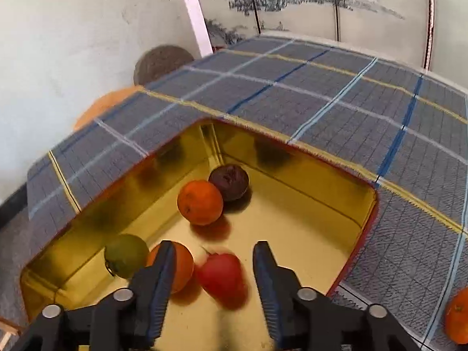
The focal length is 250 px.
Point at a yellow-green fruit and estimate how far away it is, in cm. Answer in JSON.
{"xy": [125, 251], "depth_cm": 17.0}
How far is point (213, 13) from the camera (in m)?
1.34
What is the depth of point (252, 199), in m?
0.22
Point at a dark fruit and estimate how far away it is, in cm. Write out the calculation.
Position in the image: (229, 179)
Edges: (219, 166), (242, 196)
Span in pixels = √((242 − 219)² + (196 − 166)²) = 38 px
Real span ≈ 3.3 cm
Distance from the camera = focal length × real span / span in pixels = 250 × 3.3 / 38 = 21.7 cm
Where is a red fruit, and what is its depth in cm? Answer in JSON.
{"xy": [220, 276], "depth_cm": 14.9}
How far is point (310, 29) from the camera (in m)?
0.95
